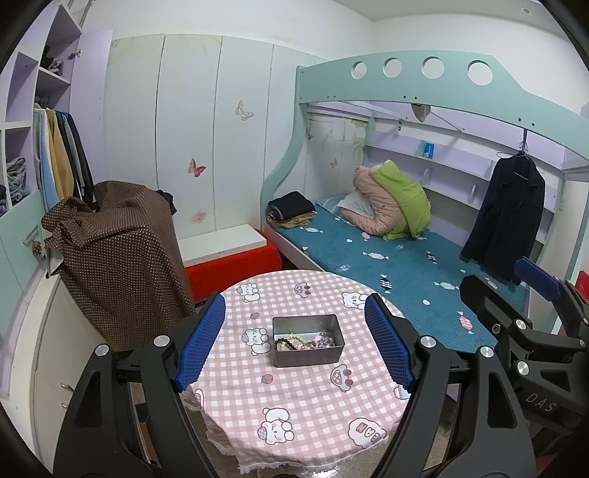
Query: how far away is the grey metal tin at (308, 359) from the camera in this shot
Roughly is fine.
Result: Roughly 41 cm
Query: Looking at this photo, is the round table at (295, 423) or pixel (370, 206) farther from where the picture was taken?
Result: Pixel (370, 206)
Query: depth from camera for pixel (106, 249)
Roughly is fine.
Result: Roughly 59 cm
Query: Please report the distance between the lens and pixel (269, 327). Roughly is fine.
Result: Roughly 52 cm
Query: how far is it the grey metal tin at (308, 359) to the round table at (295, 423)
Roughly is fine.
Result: Roughly 14 cm
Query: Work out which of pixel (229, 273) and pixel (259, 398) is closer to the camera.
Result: Pixel (259, 398)
